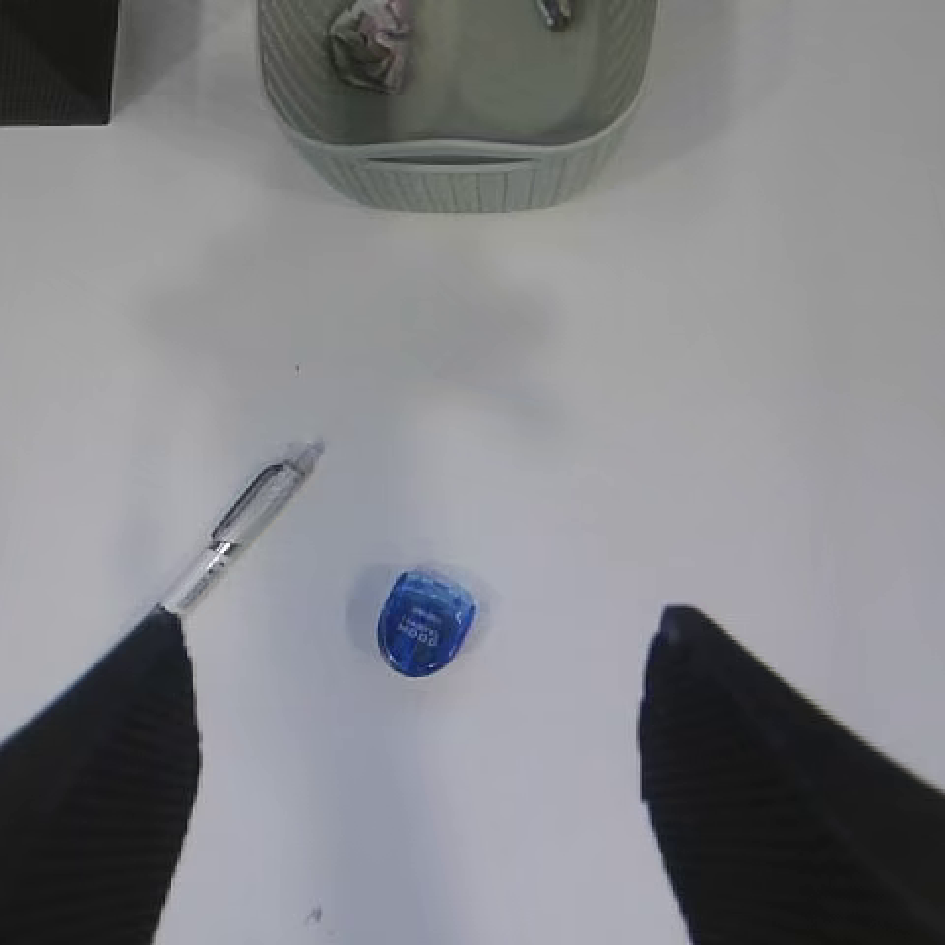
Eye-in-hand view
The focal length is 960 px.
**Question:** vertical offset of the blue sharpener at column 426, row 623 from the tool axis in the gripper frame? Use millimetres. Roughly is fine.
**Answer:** Go 163 millimeters down.

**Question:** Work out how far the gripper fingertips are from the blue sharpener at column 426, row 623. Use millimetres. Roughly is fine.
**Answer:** I estimate 284 millimeters.

